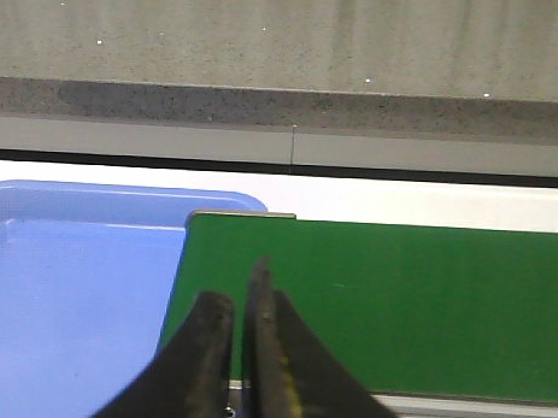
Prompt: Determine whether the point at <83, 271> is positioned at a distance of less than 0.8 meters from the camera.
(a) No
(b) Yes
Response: b

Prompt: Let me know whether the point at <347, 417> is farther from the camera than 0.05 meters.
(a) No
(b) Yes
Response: b

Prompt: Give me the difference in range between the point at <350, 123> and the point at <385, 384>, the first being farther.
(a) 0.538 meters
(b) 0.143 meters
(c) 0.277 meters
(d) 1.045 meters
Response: c

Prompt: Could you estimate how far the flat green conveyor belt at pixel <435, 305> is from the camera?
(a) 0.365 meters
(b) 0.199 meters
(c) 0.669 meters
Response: a

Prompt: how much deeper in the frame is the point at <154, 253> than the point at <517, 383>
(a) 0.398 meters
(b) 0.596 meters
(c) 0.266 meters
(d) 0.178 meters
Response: d

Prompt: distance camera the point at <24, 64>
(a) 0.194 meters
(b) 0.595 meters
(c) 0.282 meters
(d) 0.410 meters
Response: b

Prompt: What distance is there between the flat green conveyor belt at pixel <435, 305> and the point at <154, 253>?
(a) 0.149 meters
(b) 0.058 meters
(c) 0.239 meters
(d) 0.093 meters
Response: c

